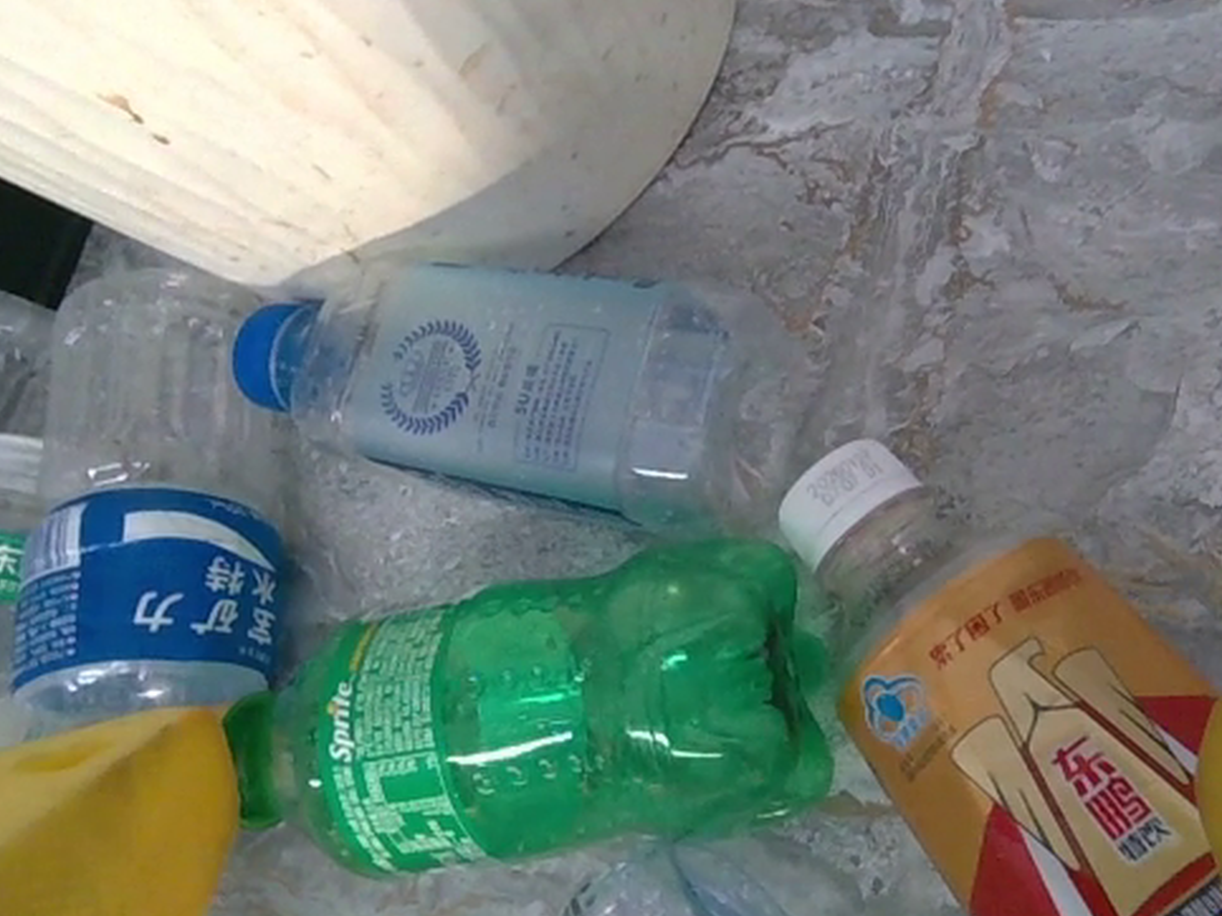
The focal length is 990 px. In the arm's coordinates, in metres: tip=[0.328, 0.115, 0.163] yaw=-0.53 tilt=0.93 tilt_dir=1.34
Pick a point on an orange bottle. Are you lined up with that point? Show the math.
Orange bottle: at (1038, 762)
Spot straight below the gripper: (915, 786)
Gap right in the picture ≈ 0.022 m
Gap up in the picture ≈ 0.002 m
Picture right, in the arm's axes = (cos(yaw), sin(yaw)) = (cos(-0.53), sin(-0.53)) = (0.863, -0.506)
Picture up, in the arm's axes = (-sin(yaw), cos(yaw)) = (0.506, 0.863)
Move = gap right × picture right + gap up × picture up = 0.022 × (0.863, -0.506) + 0.002 × (0.506, 0.863) = (0.020, -0.009) m
Goal = tip + move = (0.328, 0.115) + (0.020, -0.009) = (0.348, 0.106) m
Distance to move = √(0.020² + (-0.009)²) = 0.022 m
Lined up (within 0.02 m)? 0.022 ≥ 0.02, so no
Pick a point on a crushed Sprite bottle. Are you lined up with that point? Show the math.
Crushed Sprite bottle: at (557, 732)
Spot straight below the gripper: (915, 786)
Gap right in the picture ≈ -0.069 m
Gap up in the picture ≈ 0.011 m
Picture right, in the arm's axes = (cos(yaw), sin(yaw)) = (cos(-0.53), sin(-0.53)) = (0.863, -0.506)
Picture up, in the arm's axes = (-sin(yaw), cos(yaw)) = (0.506, 0.863)
Move = gap right × picture right + gap up × picture up = -0.069 × (0.863, -0.506) + 0.011 × (0.506, 0.863) = (-0.054, 0.044) m
Goal = tip + move = (0.328, 0.115) + (-0.054, 0.044) = (0.274, 0.159) m
Distance to move = √((-0.054)² + 0.044²) = 0.070 m
Lined up (within 0.02 m)? 0.070 ≥ 0.02, so no
